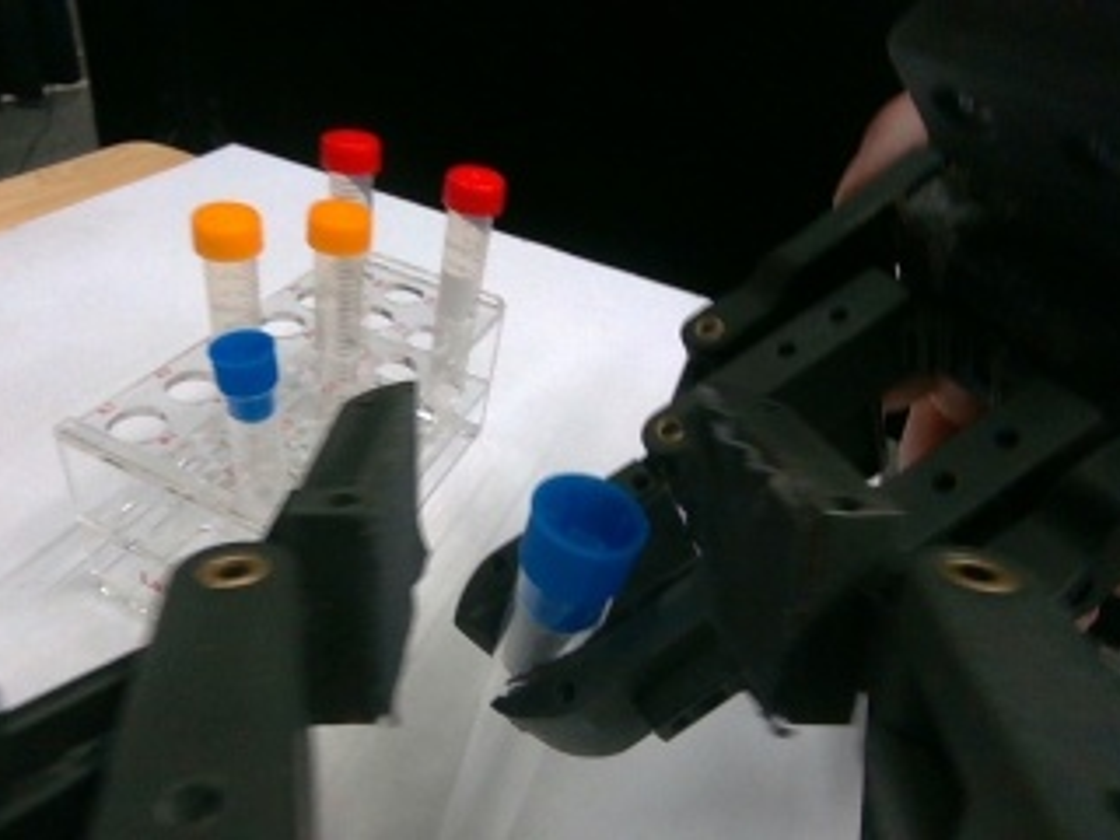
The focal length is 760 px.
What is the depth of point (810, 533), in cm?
6.9
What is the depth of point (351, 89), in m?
1.071
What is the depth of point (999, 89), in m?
0.096
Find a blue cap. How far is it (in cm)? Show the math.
Position in the image: (586, 533)
Endpoints: (537, 621), (608, 480)
Span in the image = √((608 - 537)² + (621 - 480)²) = 158 px
Physical span ≈ 2.2 cm
Distance = focal length · physical span / span in the image = 760 · 2.2 / 158 = 10.6 cm
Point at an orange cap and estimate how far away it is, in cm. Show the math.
Position in the image: (225, 218)
Endpoints: (194, 232), (260, 232)
Span in the image = 260 - 194 = 66 px
Physical span ≈ 1.9 cm
Distance = focal length · physical span / span in the image = 760 · 1.9 / 66 = 21.9 cm
